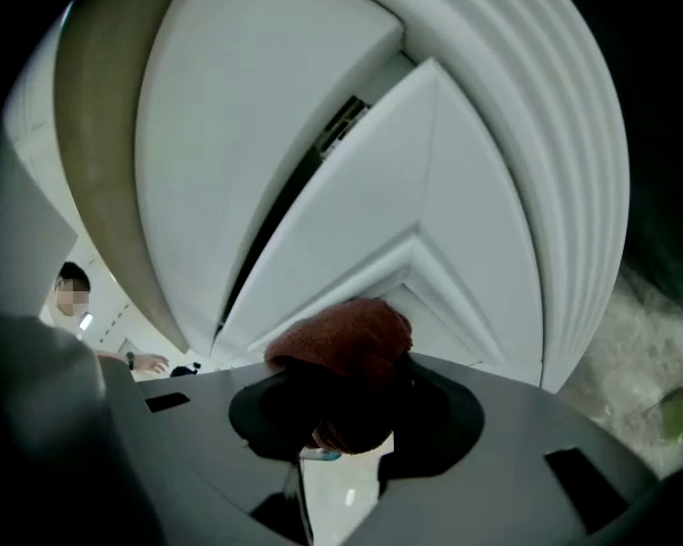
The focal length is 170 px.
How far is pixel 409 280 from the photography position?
0.092 metres

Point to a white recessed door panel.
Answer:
(371,217)

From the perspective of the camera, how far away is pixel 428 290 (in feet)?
0.298

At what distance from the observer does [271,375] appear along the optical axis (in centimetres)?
7.5

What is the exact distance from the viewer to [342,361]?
0.273ft
